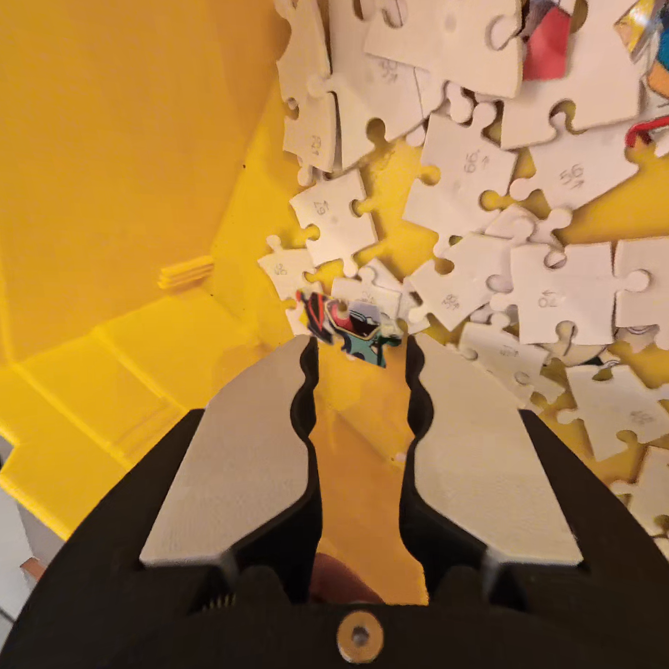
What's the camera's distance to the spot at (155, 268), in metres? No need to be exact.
0.15 metres
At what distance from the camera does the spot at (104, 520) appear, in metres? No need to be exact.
0.07 metres
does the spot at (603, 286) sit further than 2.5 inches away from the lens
yep
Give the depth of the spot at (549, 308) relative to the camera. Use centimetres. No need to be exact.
11 centimetres
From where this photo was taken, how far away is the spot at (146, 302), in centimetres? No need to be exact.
17 centimetres
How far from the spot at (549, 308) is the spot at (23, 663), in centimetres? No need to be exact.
13 centimetres
